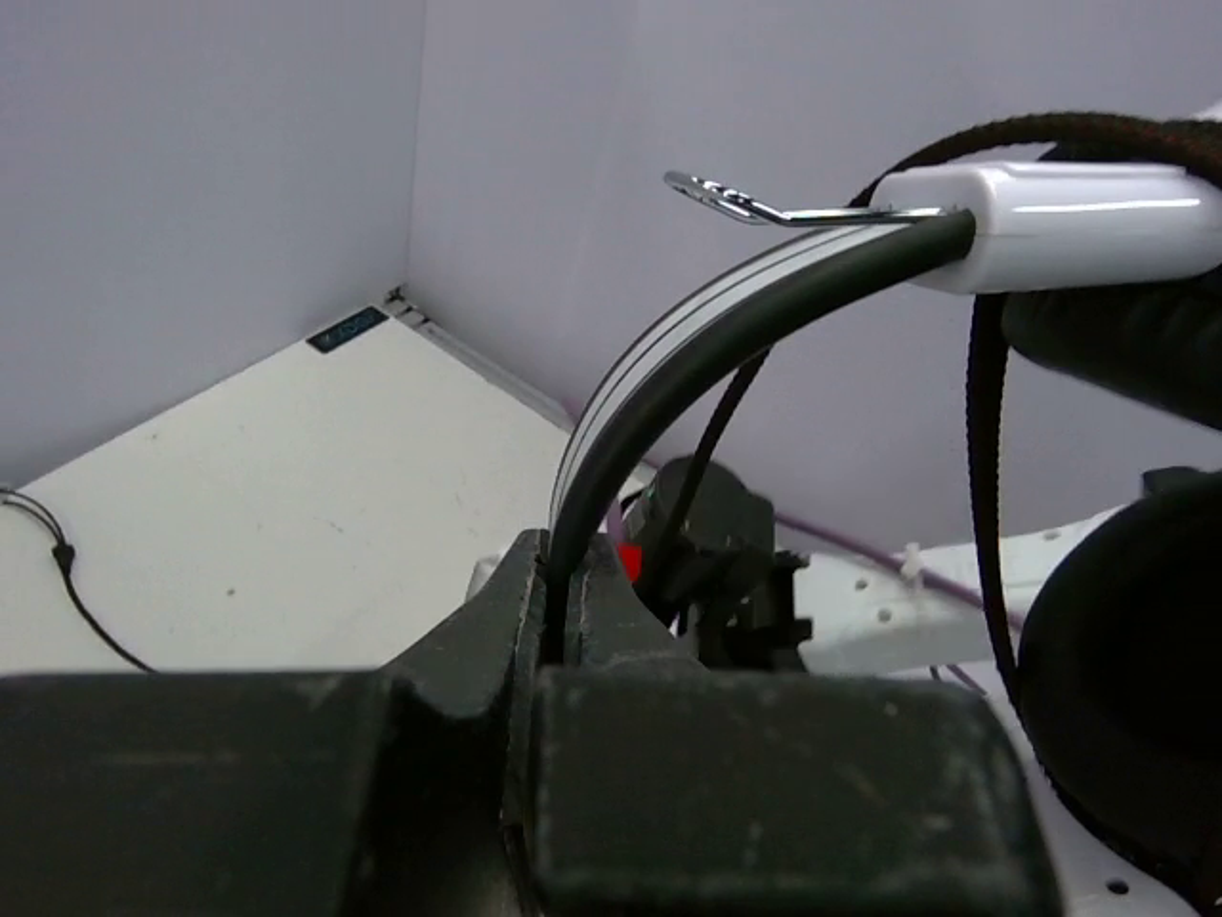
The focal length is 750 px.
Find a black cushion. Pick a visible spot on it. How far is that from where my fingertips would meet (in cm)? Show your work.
Where the fingertips would meet: at (569, 550), depth: about 14.9 cm
Black cushion: at (1127, 707), depth: about 16.0 cm
Ahead = object depth - fingertip depth = 16.0 - 14.9 = 1.1 cm
Right of the fingertips: about 12.0 cm
Down from the fingertips: about 3.5 cm
Straight-line distance = sqrt(ahead^2 + right^2 + down^2) = sqrt(1.1^2 + 12.0^2 + 3.5^2) = 12.5 cm
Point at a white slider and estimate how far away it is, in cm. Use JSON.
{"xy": [1070, 218], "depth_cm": 10.2}
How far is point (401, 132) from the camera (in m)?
0.84
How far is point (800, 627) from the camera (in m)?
0.41
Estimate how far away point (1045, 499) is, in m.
0.69
